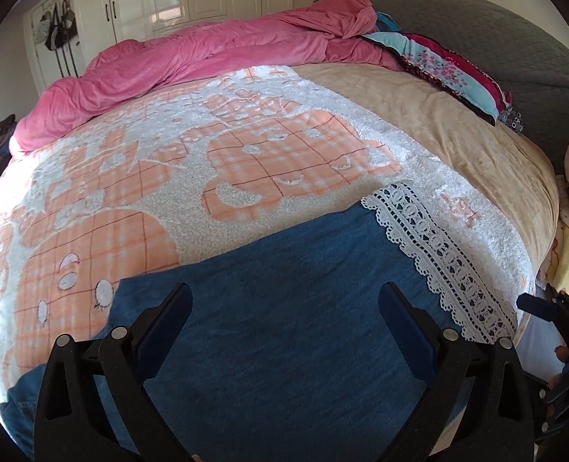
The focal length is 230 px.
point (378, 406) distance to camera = 4.5 in.
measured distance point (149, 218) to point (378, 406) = 10.8 in.
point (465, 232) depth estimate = 7.8 in.
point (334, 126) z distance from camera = 12.5 in.
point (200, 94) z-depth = 17.3 in.
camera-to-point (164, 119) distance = 14.4 in.
